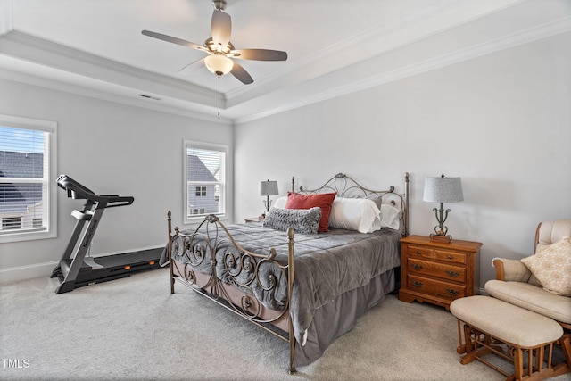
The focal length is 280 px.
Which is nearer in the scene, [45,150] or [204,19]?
[204,19]

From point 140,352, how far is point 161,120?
156 inches

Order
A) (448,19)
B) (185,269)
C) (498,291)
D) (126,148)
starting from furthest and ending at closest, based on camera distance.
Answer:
(126,148)
(185,269)
(448,19)
(498,291)

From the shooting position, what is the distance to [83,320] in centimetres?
264

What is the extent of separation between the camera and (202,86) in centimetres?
471

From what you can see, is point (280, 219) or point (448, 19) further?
point (280, 219)

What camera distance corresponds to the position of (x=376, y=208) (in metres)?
3.32

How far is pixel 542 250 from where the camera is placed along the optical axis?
2.22 metres

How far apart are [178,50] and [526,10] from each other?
138 inches

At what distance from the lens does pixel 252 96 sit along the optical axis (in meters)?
4.50

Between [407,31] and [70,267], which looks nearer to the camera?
[407,31]

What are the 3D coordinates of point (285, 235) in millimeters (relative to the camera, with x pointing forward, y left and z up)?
(3098, -5, -498)

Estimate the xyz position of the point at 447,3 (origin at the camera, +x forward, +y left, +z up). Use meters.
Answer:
(2.36, -1.38, 1.60)

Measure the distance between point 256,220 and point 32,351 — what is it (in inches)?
126

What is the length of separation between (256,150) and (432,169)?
3279 millimetres

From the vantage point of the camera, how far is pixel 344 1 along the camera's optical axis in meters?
2.50

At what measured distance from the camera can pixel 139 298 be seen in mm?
3164

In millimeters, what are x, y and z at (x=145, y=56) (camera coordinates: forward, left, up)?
(3557, 1789, 1715)

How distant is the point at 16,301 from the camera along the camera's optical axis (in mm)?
3021

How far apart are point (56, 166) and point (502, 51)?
5652 millimetres

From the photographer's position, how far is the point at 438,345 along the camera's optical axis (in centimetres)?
219

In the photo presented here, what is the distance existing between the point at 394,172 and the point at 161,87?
3662 mm

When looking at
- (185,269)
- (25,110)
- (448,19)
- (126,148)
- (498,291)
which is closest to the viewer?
(498,291)
